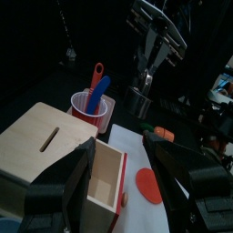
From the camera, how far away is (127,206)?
0.318 m

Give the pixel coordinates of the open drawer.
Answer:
(103, 176)

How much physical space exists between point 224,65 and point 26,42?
912 millimetres

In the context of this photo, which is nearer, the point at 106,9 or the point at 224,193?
the point at 224,193

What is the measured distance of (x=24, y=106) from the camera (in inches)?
18.22

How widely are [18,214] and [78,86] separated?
0.482 m

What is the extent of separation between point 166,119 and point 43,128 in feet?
1.834

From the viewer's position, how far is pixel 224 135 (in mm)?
699

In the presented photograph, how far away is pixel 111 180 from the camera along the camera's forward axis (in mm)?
318

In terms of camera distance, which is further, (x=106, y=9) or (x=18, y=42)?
(x=106, y=9)

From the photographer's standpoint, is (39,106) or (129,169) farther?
(129,169)

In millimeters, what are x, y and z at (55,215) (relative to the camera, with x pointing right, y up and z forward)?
(-30, -36, 69)

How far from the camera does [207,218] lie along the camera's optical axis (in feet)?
0.213

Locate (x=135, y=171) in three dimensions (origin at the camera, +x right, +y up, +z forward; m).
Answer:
(0.052, -0.115, 0.396)

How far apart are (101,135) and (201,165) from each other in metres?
0.403

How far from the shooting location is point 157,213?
1.072ft

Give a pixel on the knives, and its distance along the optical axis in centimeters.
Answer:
[96, 85], 39.3 centimeters

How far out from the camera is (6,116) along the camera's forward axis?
41.1 cm

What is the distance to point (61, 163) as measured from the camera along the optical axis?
0.305ft
